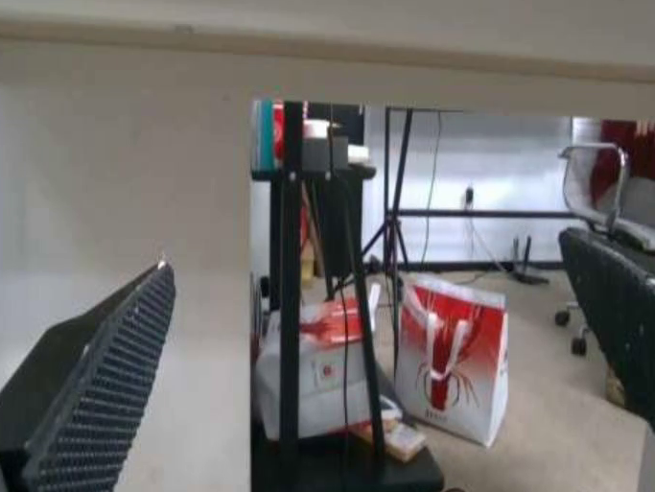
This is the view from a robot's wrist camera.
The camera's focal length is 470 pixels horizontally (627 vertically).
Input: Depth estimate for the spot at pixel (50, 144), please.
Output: 73.5 cm
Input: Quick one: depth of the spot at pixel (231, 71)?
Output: 64.9 cm
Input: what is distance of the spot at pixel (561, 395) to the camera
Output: 158.8 cm
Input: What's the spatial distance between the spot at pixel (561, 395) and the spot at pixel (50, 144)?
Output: 157.8 cm
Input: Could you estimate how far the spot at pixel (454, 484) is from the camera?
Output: 114.5 cm
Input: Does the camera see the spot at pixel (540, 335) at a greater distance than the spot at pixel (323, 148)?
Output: yes
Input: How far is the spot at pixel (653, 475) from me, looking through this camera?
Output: 93.6 cm
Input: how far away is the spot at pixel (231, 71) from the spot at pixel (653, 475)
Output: 98.4 cm
